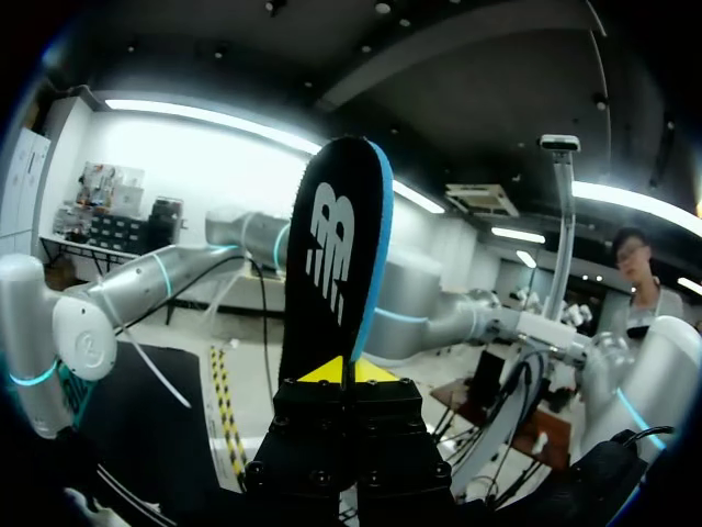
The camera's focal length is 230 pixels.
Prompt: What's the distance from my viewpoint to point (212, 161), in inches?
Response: About 93.0 in from the camera.

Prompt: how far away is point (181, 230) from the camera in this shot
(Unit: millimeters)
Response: Depth: 2297 mm.

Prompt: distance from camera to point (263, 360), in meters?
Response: It's 2.143 m away.

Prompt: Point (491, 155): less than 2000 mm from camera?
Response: no

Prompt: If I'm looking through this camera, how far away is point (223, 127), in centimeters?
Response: Depth: 232.0 cm.

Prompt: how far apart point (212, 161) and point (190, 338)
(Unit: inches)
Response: Around 85.1 in, point to point.

